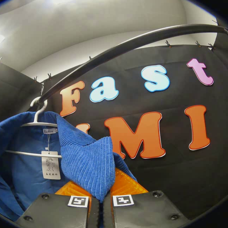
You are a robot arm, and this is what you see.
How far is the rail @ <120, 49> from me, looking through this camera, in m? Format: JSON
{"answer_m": 0.147}

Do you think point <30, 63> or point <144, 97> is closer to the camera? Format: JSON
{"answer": "point <144, 97>"}

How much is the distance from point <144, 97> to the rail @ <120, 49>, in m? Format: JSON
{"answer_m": 0.626}

